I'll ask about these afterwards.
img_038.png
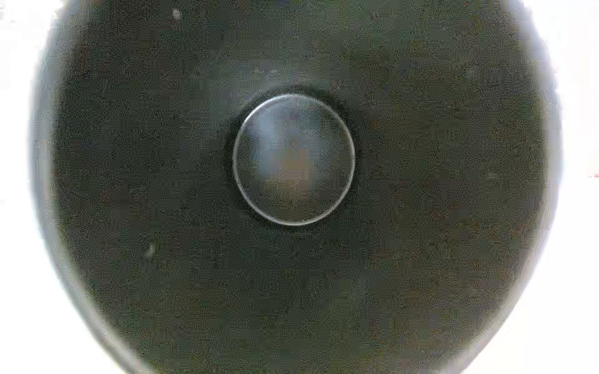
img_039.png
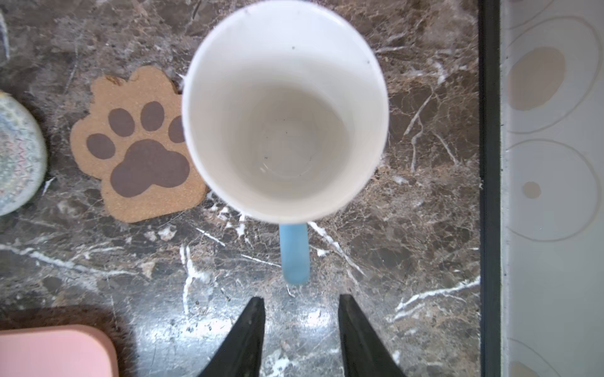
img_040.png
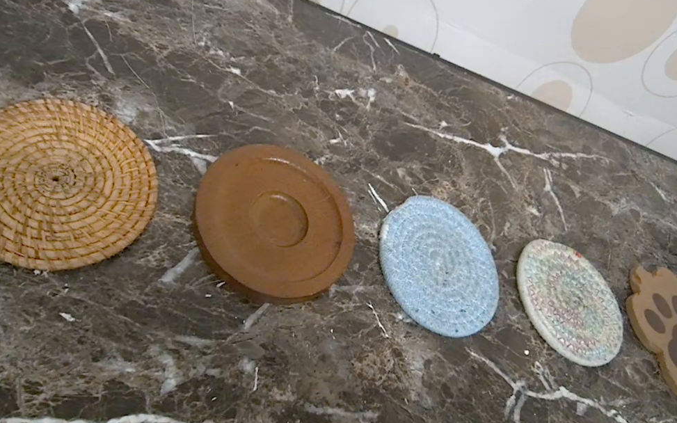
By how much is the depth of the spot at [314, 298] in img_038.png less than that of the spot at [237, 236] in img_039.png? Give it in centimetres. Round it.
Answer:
12
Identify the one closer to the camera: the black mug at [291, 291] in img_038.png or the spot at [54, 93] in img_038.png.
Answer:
spot at [54, 93] in img_038.png
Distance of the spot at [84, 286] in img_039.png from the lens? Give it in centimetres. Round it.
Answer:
19
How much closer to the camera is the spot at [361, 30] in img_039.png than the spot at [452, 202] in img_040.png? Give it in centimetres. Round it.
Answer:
21
